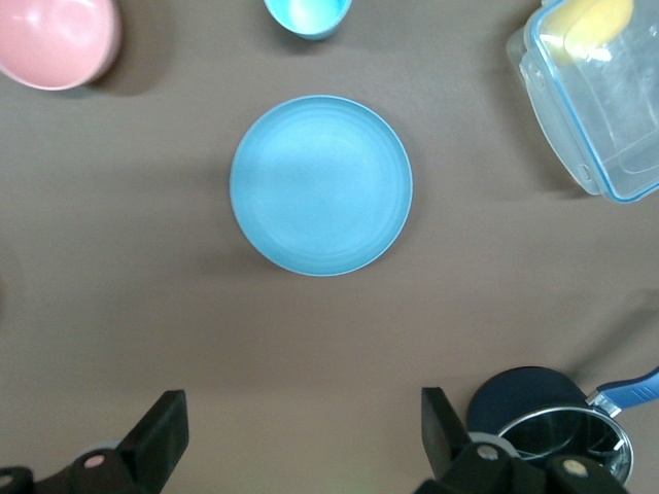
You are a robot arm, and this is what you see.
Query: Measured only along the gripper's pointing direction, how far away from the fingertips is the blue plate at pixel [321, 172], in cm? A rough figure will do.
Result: 31 centimetres.
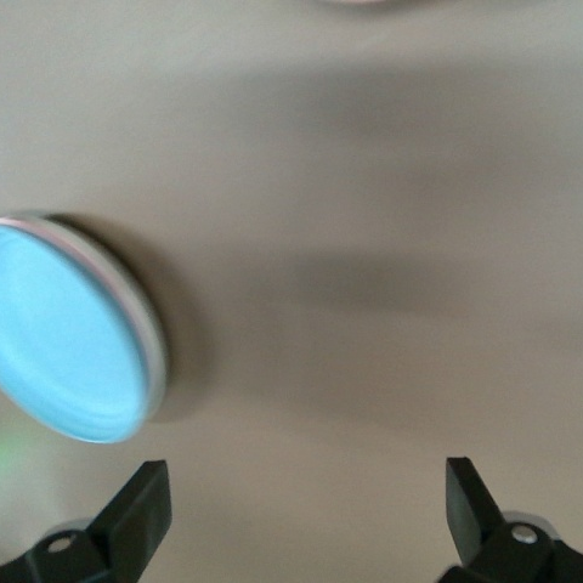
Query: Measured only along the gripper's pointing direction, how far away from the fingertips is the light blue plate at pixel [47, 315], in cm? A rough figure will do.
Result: 22 centimetres.
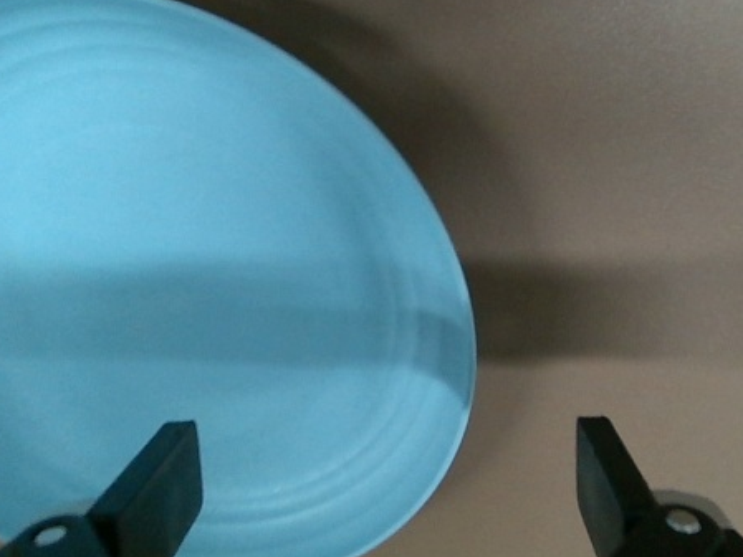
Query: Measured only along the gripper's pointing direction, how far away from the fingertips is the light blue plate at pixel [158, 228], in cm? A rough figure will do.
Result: 4 centimetres.
